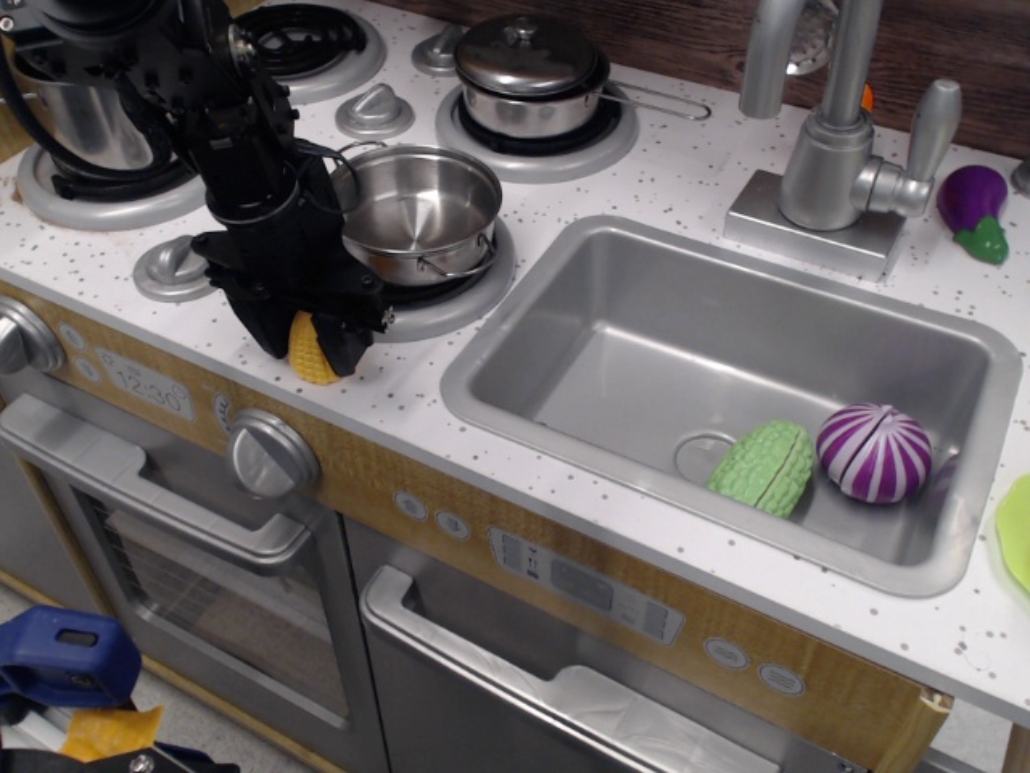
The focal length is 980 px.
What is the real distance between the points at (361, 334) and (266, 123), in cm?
13.4
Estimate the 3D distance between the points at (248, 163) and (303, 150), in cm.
4.3
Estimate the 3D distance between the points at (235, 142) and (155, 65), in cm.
6.1
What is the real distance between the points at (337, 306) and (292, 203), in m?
0.057
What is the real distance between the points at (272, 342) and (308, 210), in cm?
8.8
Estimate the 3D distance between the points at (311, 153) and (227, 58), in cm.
8.4
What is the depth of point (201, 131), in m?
0.388
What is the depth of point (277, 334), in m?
0.497
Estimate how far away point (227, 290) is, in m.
0.467
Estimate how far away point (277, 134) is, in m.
0.387
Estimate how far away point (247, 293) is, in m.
0.467
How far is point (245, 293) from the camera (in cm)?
46.7
